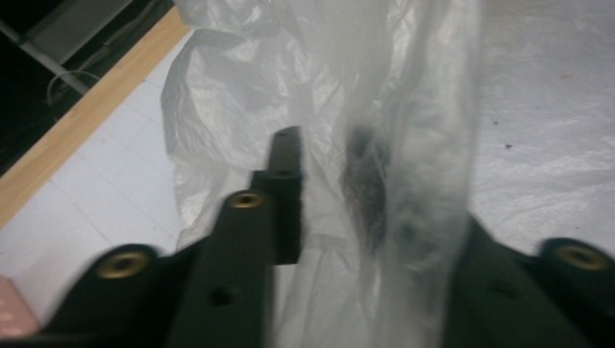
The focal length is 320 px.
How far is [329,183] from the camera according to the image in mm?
184

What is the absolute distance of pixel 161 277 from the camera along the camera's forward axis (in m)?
0.060

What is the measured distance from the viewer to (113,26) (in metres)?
1.484

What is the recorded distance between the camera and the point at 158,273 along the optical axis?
6.0 cm

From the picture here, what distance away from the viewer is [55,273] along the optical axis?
221mm

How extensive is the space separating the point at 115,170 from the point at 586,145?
12.32 inches

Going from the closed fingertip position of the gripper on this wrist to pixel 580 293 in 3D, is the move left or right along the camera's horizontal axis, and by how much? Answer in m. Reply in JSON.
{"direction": "right", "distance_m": 0.042}

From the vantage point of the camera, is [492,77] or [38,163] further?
[38,163]

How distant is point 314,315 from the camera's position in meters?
0.158

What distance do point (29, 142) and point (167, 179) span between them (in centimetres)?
166.9

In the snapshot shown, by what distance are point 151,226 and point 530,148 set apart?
23.8 centimetres

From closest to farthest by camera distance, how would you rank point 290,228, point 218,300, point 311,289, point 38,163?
point 218,300, point 290,228, point 311,289, point 38,163

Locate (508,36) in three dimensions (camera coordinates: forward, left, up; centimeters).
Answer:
(20.3, -13.0, 9.0)

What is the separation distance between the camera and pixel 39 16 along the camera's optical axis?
3.866 feet

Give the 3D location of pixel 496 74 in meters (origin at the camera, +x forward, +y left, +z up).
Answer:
(0.193, -0.117, 0.062)

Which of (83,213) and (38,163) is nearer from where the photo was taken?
(83,213)

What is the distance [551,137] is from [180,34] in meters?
0.354

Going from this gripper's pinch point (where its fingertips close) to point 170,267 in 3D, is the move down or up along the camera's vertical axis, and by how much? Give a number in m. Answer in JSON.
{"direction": "down", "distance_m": 0.024}

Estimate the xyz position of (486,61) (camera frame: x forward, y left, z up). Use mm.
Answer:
(199, -113, 72)

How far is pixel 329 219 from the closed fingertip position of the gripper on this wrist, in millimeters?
76

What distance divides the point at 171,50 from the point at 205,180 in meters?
0.171

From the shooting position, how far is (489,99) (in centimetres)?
18.7

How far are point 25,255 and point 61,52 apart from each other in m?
1.408

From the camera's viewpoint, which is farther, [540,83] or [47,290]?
[47,290]

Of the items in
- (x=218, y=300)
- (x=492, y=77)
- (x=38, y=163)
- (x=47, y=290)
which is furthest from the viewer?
(x=38, y=163)

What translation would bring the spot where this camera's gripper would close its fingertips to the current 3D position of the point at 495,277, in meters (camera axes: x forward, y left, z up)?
(-0.049, -0.030, -0.024)

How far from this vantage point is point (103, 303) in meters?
0.052
